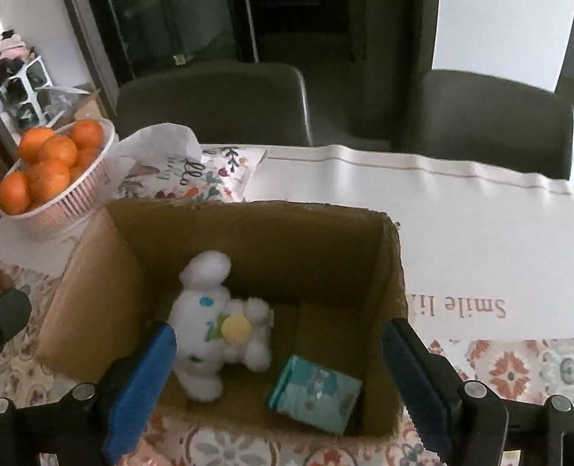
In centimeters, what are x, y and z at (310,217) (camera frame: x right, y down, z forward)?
(1.6, -1.1, 22.5)

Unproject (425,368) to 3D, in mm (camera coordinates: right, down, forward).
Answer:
(39, 38, 81)

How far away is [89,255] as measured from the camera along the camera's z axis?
228 mm

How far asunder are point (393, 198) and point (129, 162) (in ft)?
1.456

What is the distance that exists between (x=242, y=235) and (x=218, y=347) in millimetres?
95

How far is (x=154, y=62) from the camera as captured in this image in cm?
135.5

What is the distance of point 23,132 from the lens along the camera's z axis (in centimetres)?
136.5

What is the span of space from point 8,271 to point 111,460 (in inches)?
21.61

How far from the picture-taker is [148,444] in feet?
0.772

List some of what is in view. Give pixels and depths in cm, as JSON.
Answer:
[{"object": "open cardboard box", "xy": [325, 236], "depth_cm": 23.6}, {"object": "floral cushion", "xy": [193, 175], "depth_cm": 39.6}, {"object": "teal packet", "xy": [318, 393], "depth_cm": 24.3}, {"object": "white plush toy", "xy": [209, 327], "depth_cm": 25.6}]

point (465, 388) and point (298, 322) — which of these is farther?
point (298, 322)

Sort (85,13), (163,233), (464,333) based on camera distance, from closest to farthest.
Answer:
(163,233) < (464,333) < (85,13)

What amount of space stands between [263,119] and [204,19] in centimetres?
102.8

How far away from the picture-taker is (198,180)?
392 millimetres

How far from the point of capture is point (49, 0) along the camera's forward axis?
0.944 metres

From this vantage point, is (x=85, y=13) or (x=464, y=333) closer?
(x=464, y=333)

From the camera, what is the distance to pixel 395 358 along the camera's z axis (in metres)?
0.097

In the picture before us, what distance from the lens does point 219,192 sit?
38.5 centimetres
